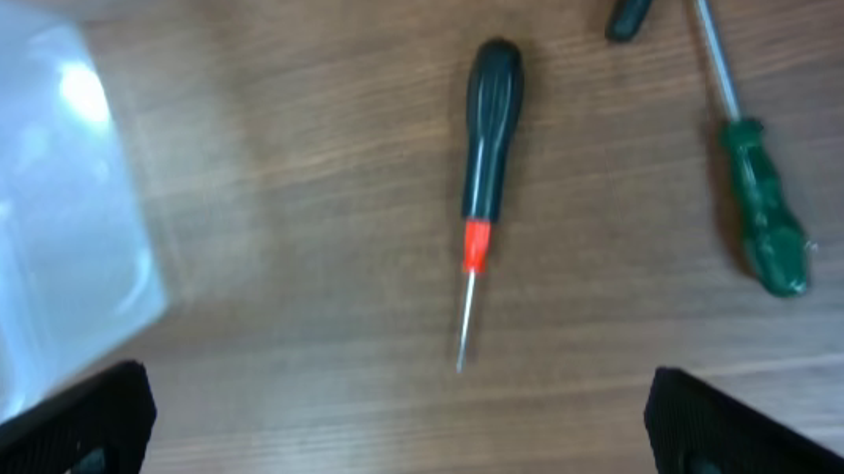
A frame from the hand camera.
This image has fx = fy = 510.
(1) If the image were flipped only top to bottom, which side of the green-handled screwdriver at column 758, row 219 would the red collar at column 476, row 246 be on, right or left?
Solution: left
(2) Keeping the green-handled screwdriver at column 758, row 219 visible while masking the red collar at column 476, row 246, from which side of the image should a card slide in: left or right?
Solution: left
